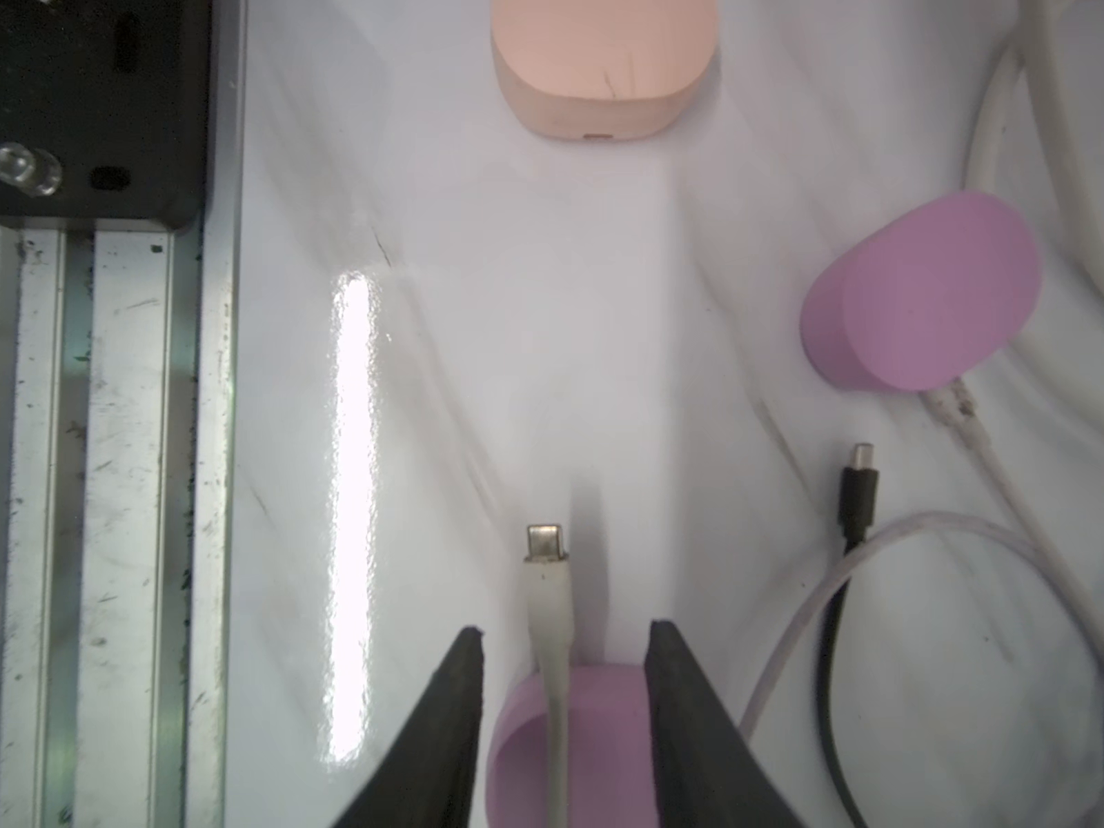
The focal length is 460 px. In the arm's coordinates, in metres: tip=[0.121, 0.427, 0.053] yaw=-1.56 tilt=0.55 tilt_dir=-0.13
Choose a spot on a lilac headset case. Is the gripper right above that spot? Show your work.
Lilac headset case: at (923, 300)
Spot straight below the gripper: (555, 641)
Error right in the image: about 0.093 m
Error up in the image: about 0.076 m
Image right, in the arm's axes = (cos(yaw), sin(yaw)) = (cos(-1.56), sin(-1.56)) = (0.011, -1.000)
Image up, in the arm's axes = (-sin(yaw), cos(yaw)) = (1.000, 0.011)
Move = error right * image right + error up * image up = 0.093 * (0.011, -1.000) + 0.076 * (1.000, 0.011) = (0.077, -0.092) m
Target = tip + move = (0.121, 0.427) + (0.077, -0.092) = (0.198, 0.335) m
Length of the move = sqrt(0.077^2 + (-0.092)^2) = 0.120 m
Lined up (within 0.02 m)? 0.120 >= 0.02, so no
